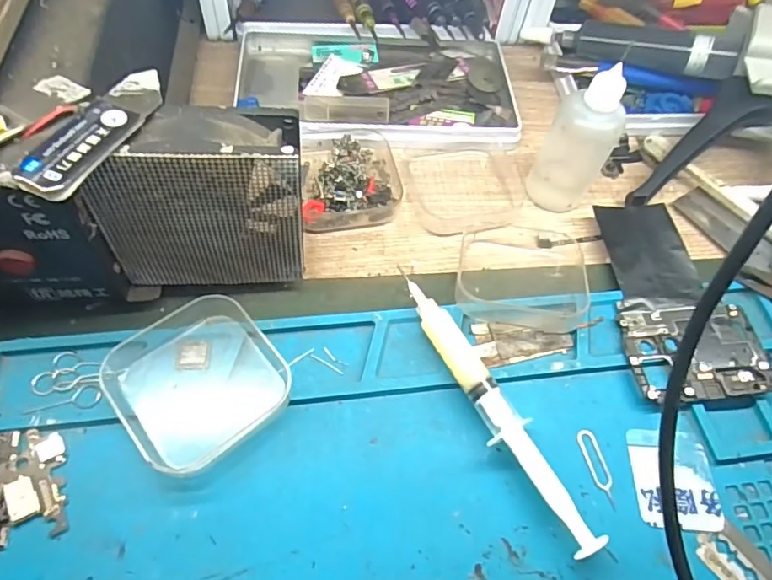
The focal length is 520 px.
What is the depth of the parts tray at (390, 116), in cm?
33.5
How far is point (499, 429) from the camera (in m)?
0.22
